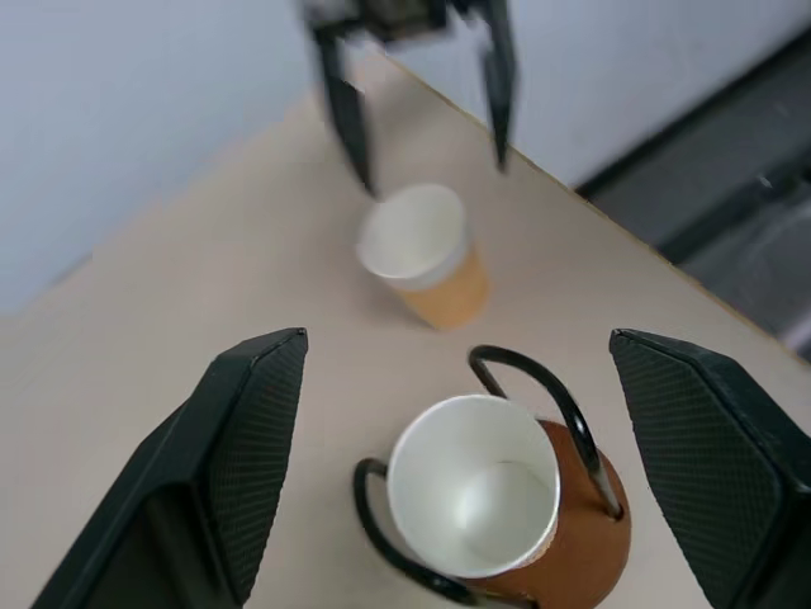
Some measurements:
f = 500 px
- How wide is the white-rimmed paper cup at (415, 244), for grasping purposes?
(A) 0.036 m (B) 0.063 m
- B
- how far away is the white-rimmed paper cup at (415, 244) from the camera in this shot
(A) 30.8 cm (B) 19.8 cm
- A
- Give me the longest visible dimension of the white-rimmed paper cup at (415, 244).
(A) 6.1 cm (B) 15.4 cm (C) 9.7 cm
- C
